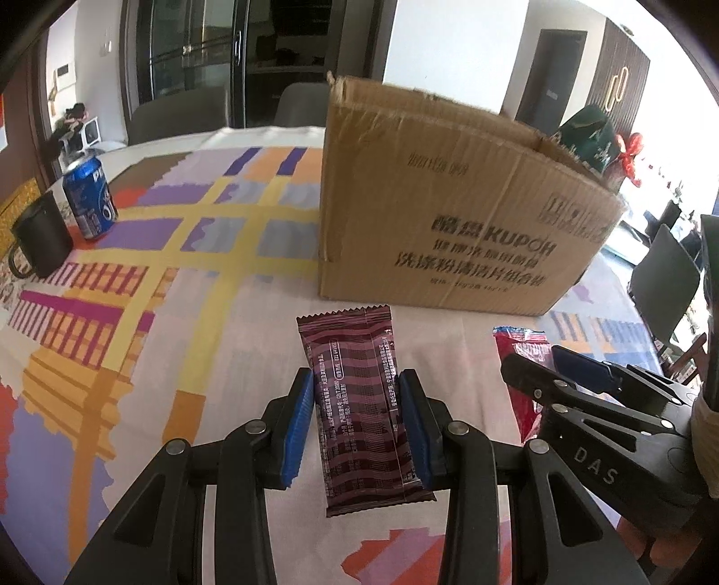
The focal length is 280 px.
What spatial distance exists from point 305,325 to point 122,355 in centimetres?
16.6

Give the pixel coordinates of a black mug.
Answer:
(41, 239)

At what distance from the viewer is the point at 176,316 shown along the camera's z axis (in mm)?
189

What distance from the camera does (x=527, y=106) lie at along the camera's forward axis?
6.994 feet

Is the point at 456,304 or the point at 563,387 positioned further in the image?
the point at 456,304

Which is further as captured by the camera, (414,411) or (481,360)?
(481,360)

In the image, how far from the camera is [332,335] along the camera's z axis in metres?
0.128

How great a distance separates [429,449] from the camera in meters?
0.073

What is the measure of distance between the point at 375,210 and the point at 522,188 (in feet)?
0.292

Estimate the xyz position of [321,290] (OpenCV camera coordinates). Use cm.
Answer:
(-2.6, -1.2, 20.6)

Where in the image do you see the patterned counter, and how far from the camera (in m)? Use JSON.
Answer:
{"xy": [180, 279], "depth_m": 0.213}

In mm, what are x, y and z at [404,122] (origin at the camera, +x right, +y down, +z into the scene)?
(23, -85, 107)

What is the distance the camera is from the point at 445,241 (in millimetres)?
165

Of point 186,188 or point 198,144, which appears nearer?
point 186,188

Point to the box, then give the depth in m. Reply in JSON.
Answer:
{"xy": [450, 216], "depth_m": 0.150}

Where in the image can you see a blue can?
(90,198)

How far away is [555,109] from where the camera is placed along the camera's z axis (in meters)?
1.721

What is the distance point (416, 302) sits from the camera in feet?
0.713

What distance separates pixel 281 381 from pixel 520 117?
3.690m

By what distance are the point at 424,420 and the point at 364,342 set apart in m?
0.051

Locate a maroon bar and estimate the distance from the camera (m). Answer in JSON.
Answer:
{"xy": [364, 405], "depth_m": 0.113}

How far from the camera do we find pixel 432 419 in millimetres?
85
